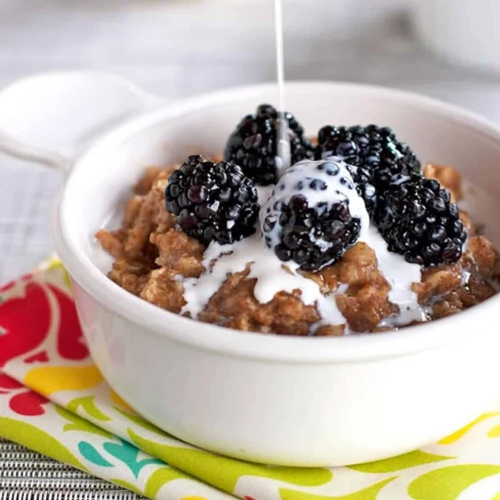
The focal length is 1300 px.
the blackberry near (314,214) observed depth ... 0.29 m
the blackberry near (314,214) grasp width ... 0.02 m
